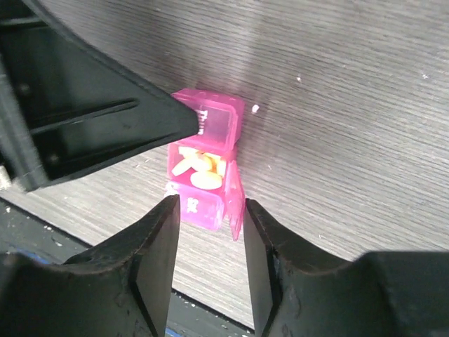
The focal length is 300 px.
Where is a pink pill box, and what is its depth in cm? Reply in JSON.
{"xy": [212, 205], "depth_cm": 18.9}
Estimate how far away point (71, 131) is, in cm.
13.3
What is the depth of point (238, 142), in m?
0.19
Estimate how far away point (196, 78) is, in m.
0.18
